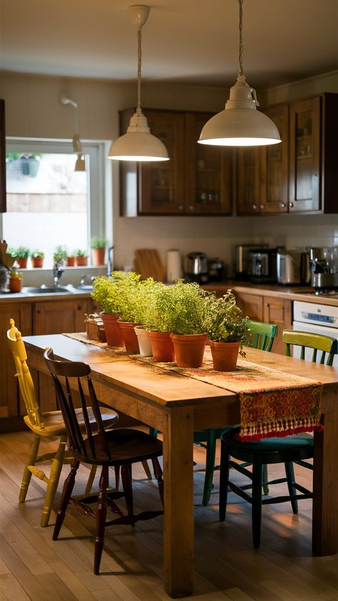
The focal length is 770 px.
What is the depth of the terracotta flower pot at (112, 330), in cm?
404.3
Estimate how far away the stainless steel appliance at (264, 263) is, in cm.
650.8
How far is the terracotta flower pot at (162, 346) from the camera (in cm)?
356.6
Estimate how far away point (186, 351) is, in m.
3.410
